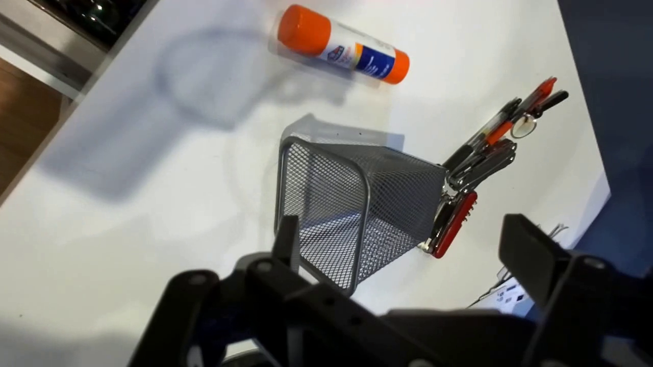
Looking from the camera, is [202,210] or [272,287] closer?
[272,287]

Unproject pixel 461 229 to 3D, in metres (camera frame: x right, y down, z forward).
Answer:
(0.167, 0.055, 0.471)

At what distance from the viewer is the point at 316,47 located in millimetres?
255

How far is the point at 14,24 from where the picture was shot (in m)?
0.436

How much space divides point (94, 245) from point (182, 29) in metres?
0.152

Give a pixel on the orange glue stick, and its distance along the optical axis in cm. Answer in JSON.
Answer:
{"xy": [343, 45], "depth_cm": 26.2}

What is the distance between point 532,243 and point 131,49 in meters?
0.234

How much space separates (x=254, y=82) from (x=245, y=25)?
0.037 meters

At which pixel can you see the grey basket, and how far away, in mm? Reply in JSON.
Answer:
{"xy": [400, 195], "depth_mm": 267}

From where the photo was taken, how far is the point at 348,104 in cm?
31.3

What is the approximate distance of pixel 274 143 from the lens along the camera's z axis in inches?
11.42

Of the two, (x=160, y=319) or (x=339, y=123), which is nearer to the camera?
(x=160, y=319)

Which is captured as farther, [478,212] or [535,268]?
[478,212]

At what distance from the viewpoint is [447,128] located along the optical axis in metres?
0.386

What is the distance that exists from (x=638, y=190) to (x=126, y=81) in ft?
2.684

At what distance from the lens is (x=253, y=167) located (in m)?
0.288

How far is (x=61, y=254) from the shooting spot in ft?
0.777

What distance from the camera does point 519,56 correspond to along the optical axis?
0.404 m

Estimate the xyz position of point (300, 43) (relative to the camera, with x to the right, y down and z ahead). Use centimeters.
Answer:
(-1.9, -9.6, 25.0)
